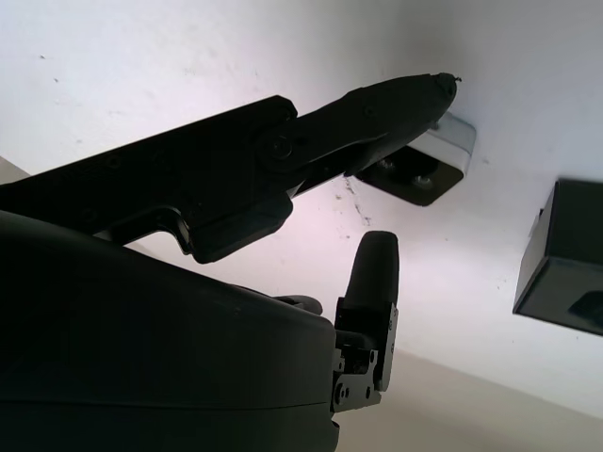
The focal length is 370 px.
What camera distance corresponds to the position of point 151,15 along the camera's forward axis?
169 millimetres

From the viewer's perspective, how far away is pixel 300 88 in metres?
0.173

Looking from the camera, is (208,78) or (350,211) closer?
(208,78)

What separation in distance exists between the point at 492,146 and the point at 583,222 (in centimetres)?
4.7

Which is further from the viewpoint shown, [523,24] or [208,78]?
[208,78]

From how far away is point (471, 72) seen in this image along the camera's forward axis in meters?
0.133

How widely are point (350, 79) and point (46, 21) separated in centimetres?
17.6

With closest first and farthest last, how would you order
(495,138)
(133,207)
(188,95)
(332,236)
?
(133,207), (495,138), (188,95), (332,236)

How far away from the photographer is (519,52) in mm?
120

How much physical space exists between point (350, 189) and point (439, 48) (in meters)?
0.116

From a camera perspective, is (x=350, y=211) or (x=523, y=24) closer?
(x=523, y=24)

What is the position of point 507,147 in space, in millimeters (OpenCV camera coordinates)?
(84, -34, 157)

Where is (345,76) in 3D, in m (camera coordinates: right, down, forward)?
(0.015, -0.064, 0.157)

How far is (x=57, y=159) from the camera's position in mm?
415

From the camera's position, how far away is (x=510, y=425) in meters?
0.766

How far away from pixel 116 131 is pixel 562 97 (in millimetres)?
291

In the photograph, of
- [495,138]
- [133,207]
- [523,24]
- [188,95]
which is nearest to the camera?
[133,207]

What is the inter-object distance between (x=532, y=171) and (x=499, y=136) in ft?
0.087

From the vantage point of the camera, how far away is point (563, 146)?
14.6 centimetres

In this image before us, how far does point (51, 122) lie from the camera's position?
1.069ft

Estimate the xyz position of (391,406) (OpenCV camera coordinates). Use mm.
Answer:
(193, 423, 867)

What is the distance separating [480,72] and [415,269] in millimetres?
209

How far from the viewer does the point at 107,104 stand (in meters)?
0.256
